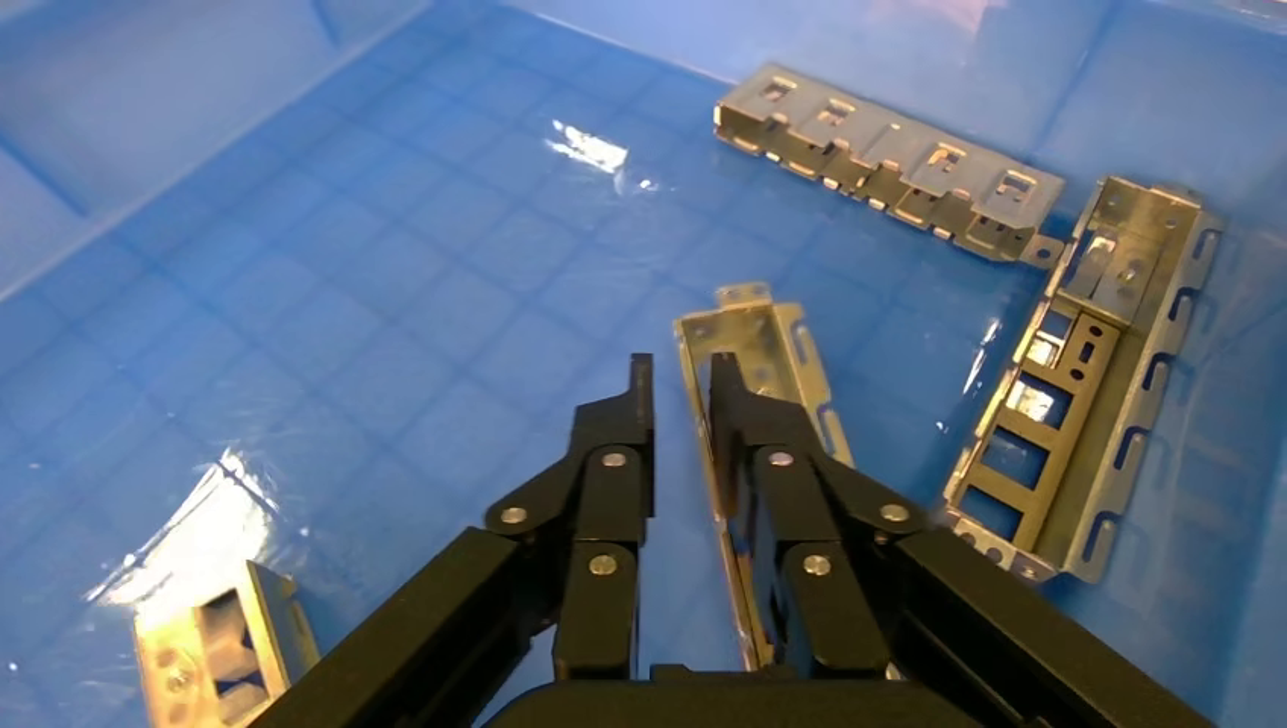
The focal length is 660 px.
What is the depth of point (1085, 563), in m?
0.155
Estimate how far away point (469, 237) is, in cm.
23.3
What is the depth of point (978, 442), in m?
0.176
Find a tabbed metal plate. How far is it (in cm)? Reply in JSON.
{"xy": [953, 188], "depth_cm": 21.2}
